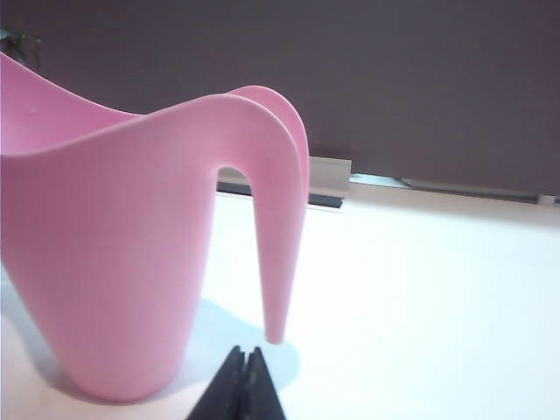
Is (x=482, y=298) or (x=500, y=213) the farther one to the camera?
(x=500, y=213)

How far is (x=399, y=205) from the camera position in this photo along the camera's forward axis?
654mm

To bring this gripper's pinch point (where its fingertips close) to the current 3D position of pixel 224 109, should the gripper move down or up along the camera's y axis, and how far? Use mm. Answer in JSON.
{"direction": "up", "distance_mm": 83}

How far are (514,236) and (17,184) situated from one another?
57.8 cm

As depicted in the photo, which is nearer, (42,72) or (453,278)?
(453,278)

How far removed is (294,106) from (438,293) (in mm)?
430

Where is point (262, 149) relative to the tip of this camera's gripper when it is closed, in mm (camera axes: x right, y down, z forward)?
(-3, -67, 103)

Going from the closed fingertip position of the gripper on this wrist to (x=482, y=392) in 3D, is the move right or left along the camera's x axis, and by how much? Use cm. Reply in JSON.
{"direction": "right", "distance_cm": 15.6}

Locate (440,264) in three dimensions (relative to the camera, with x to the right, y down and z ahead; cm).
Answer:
(18.5, 6.6, 47.4)

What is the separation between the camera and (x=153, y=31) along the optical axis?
73.8 cm

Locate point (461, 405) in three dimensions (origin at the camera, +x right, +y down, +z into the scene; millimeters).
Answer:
(126, 141, 285)

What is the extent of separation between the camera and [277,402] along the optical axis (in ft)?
0.265

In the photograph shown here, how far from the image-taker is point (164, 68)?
0.762 metres

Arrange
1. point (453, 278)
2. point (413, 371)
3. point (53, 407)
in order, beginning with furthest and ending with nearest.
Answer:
point (453, 278) > point (413, 371) > point (53, 407)

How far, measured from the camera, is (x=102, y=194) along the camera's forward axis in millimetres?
193

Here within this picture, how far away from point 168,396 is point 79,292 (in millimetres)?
112

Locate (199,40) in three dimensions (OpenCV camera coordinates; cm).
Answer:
(-15.3, -30.3, 72.0)

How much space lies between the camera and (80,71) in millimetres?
817

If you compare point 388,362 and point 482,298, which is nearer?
point 388,362

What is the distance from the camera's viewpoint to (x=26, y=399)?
278mm

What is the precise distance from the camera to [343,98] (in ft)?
2.254

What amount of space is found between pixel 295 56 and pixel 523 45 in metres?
0.347

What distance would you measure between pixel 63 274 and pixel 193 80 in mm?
609

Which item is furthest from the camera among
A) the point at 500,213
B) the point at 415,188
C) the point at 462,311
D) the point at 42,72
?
the point at 42,72

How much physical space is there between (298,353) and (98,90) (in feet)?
2.390

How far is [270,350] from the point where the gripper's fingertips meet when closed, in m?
0.249

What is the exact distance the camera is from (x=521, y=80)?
0.603m
